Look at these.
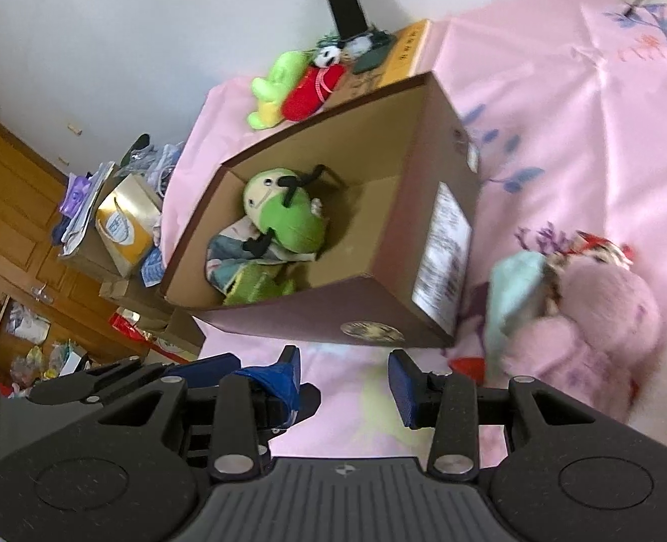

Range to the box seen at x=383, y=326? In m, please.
It's 0.245 metres away.

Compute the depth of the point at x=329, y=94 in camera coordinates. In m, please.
It's 0.649 metres away.

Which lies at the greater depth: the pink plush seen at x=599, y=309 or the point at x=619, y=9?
Probably the point at x=619, y=9.

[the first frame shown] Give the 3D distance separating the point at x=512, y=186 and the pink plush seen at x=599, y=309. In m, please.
0.172 metres

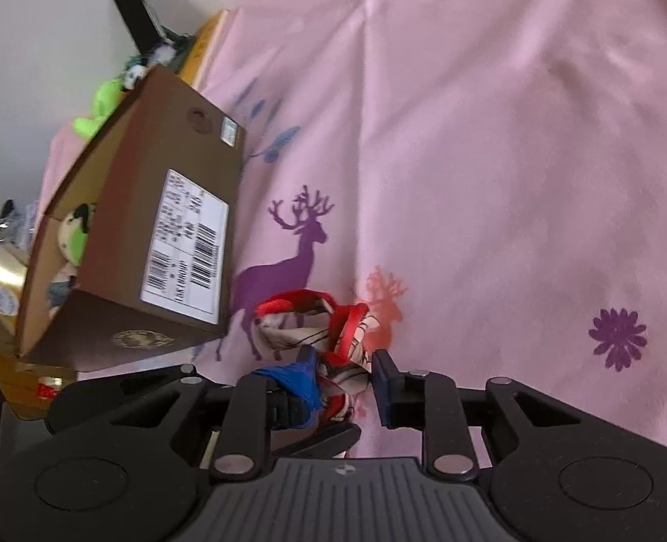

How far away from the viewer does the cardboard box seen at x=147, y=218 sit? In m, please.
0.212 metres or so.

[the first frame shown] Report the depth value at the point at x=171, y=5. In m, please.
The depth is 0.668 metres.

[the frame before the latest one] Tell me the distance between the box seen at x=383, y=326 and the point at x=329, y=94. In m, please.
roughly 0.550 metres

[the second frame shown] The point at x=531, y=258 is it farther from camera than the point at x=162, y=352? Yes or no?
no

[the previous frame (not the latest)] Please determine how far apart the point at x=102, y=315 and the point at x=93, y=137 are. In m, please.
Estimated: 1.233 metres.

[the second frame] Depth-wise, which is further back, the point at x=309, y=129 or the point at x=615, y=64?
the point at x=309, y=129

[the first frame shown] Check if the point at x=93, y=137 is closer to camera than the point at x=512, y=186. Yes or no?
no

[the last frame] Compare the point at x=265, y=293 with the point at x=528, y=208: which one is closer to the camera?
Pretty sure it's the point at x=528, y=208.

